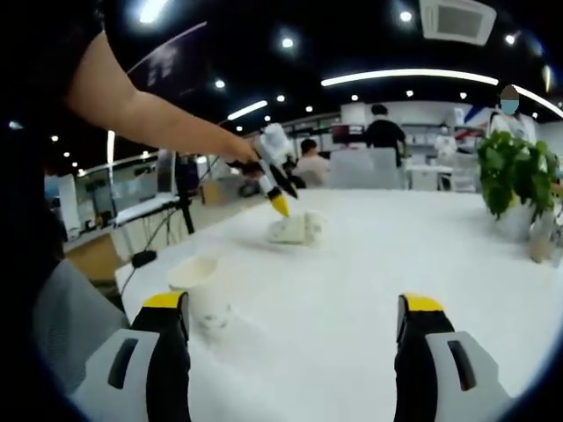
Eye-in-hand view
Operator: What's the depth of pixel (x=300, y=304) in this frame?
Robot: ~26.4 centimeters
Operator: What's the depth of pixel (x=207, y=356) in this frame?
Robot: ~17.0 centimeters
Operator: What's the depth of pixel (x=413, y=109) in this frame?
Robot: ~357.4 centimeters
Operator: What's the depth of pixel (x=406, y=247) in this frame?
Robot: ~36.7 centimeters
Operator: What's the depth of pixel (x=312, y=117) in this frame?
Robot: ~522.6 centimeters
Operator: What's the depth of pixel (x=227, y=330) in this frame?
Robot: ~21.9 centimeters
